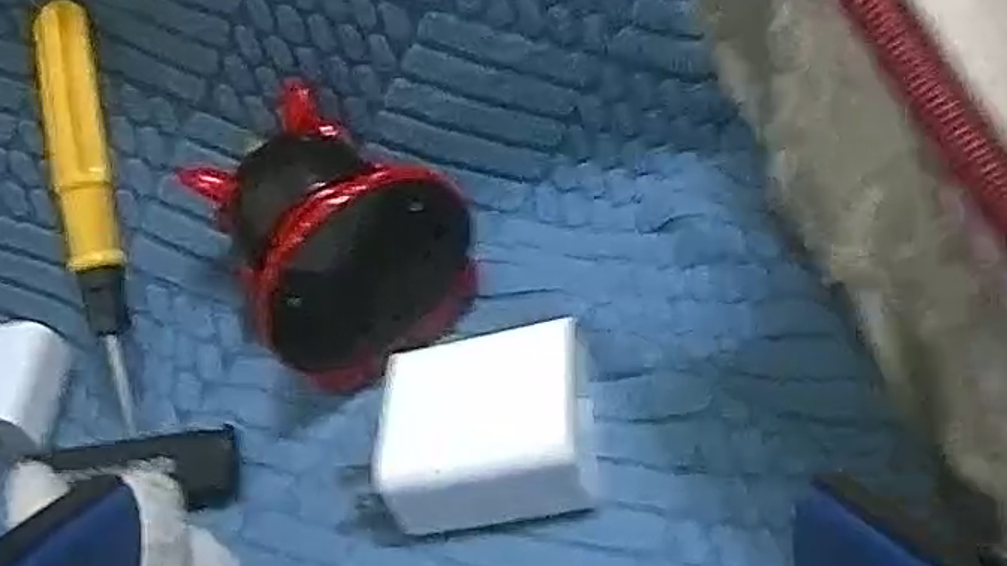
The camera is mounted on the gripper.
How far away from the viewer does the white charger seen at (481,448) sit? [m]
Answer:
It's about 0.287m away.
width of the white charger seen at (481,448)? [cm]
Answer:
I'd say 5.9cm.
